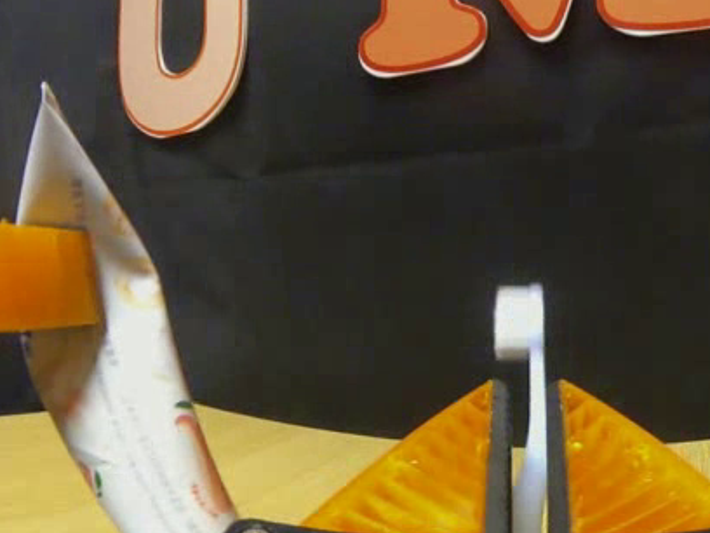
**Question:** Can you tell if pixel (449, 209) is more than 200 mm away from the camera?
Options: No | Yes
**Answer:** Yes

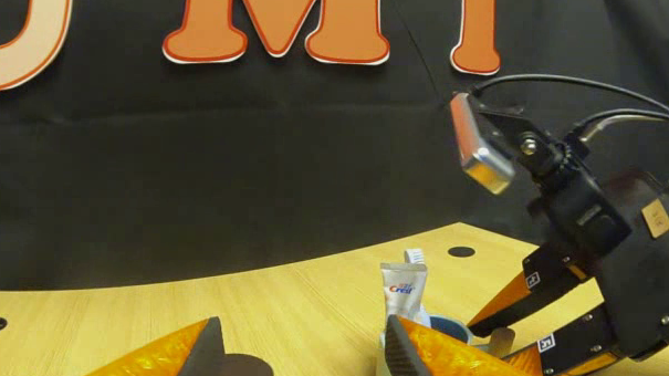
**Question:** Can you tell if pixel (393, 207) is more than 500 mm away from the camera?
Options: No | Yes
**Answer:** Yes

